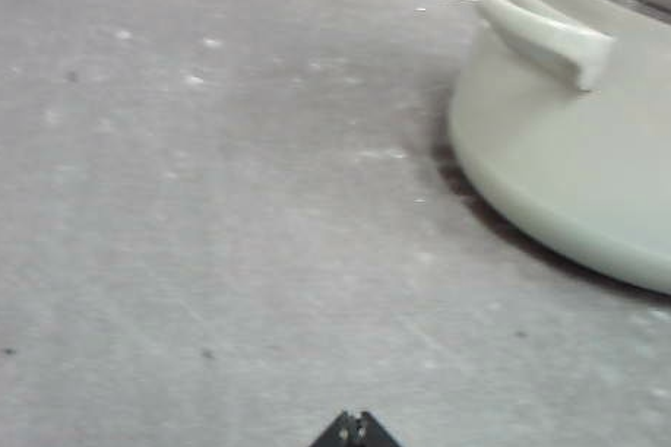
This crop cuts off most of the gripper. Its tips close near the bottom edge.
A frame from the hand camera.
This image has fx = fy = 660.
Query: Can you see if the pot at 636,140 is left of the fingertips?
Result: no
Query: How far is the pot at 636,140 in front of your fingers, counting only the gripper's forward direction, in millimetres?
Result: 185 millimetres in the pointing direction.
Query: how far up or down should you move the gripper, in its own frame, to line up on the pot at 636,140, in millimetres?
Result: Go 35 millimetres up.
